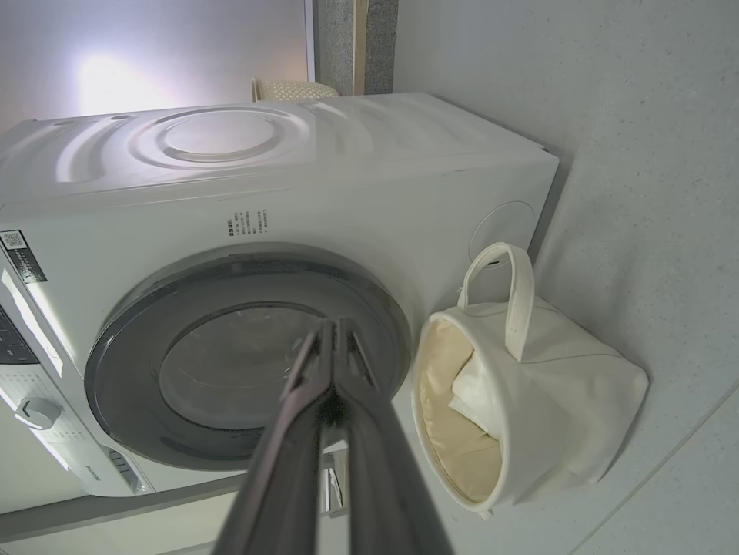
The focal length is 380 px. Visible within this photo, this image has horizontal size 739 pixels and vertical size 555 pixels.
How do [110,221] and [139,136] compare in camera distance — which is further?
[139,136]

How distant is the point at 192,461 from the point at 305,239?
441mm

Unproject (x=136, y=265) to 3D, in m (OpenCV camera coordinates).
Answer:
(-0.276, -0.014, 0.424)

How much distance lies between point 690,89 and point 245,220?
17.88 inches

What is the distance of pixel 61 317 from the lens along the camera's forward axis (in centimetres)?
42.5

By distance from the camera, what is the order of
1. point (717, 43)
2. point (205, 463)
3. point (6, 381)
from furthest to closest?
point (205, 463), point (6, 381), point (717, 43)

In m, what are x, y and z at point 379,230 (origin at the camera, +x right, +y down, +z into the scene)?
(0.012, -0.061, 0.491)

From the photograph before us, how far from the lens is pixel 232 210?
1.393 feet

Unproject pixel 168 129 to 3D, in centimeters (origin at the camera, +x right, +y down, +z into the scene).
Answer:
(-31.1, -22.8, 55.5)

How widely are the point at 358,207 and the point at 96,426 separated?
0.519 meters

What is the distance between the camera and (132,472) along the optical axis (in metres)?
0.634

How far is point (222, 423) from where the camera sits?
2.080 feet

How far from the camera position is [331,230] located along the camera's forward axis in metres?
0.473

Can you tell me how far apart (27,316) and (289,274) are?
0.313 metres

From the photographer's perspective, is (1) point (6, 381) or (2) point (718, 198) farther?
(1) point (6, 381)

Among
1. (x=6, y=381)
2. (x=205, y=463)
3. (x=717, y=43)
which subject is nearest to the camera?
(x=717, y=43)

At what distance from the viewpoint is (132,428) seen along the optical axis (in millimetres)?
526

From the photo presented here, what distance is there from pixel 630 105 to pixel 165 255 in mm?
533

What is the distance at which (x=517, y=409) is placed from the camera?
0.383 metres

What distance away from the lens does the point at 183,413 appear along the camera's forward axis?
579mm

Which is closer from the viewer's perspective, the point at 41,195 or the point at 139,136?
the point at 41,195

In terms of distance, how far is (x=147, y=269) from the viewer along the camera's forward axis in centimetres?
43.1

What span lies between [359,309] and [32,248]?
1.248 feet
